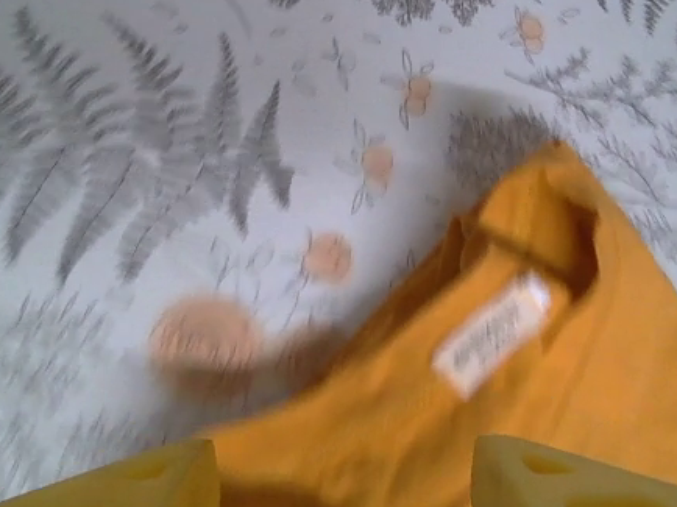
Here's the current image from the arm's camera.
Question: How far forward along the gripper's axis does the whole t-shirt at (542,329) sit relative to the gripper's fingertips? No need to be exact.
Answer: 10cm

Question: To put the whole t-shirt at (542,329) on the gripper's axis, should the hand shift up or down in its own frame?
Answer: down

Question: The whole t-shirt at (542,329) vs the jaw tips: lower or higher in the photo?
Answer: higher

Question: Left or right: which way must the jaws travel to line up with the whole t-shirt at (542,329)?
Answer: right

